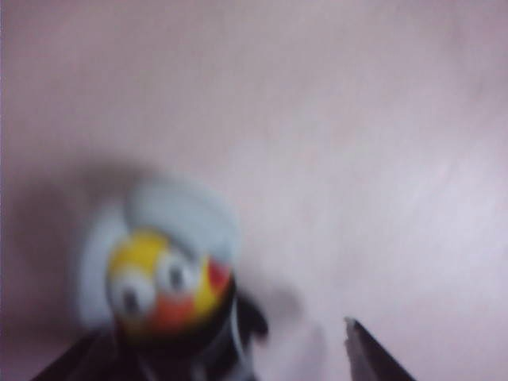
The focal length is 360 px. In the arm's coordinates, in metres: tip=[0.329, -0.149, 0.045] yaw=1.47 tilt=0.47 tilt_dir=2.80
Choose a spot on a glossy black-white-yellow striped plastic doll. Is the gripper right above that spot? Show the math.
Glossy black-white-yellow striped plastic doll: at (162, 289)
Where the gripper would land: (224, 315)
Offset right in the picture ~ -0.016 m
Offset up in the picture ~ 0.016 m
Picture right, in the arm's axes = (cos(yaw), sin(yaw)) = (cos(1.47), sin(1.47)) = (0.101, 0.995)
Picture up, in the arm's axes = (-sin(yaw), cos(yaw)) = (-0.995, 0.101)
Move = offset right * picture right + offset up * picture up = -0.016 * (0.101, 0.995) + 0.016 * (-0.995, 0.101) = (-0.018, -0.014) m
New position = tip + move = (0.329, -0.149) + (-0.018, -0.014) = (0.311, -0.163) m
Length of the move = sqrt((-0.018)**2 + (-0.014)**2) = 0.023 m
Lined up (within 0.02 m)? 0.023 >= 0.02, so no
